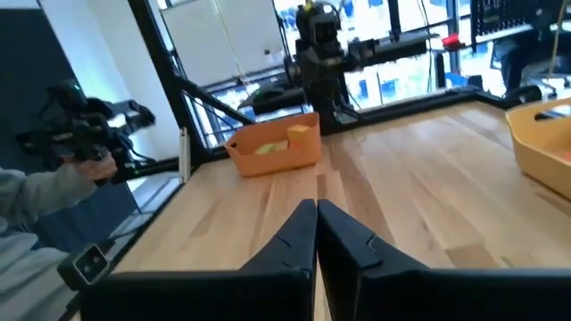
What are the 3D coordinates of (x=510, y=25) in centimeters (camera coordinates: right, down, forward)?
(147.3, -91.4, 194.3)

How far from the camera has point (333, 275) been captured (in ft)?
0.257

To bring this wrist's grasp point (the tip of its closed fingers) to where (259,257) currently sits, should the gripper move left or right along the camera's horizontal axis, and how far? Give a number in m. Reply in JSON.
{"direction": "left", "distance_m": 0.018}

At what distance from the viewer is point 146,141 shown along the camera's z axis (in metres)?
3.287

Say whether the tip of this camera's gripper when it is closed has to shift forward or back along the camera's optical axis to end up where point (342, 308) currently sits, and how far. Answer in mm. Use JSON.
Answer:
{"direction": "back", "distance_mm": 37}

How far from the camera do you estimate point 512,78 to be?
2.701 metres

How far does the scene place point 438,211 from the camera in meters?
0.368

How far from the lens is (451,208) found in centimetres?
36.9

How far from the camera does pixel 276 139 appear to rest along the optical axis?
70.7cm

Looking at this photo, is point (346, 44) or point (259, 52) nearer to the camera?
point (346, 44)

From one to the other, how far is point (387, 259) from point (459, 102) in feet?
2.561

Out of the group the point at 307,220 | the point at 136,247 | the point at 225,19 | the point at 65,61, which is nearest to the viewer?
the point at 307,220

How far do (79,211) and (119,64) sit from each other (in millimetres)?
1677

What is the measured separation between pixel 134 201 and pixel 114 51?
1581 millimetres

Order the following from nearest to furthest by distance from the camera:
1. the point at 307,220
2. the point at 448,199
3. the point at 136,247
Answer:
the point at 307,220 < the point at 448,199 < the point at 136,247

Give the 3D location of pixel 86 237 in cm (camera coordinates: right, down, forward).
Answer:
(-149.2, 55.5, 209.1)

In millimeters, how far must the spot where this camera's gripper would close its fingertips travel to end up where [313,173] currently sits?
460

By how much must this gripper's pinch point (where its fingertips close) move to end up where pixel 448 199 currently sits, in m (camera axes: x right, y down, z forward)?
(0.198, 0.032, 0.276)

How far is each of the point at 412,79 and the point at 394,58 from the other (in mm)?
2455

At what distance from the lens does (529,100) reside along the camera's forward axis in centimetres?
58.6

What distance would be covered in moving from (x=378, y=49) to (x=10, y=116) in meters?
2.113

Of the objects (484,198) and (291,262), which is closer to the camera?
(291,262)

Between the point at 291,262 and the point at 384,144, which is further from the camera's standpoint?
the point at 384,144

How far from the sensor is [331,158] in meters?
0.610

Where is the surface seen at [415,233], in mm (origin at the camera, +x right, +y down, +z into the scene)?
(146, 86, 344)

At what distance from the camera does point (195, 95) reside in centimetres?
73.2

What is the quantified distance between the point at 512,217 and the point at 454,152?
0.188 m
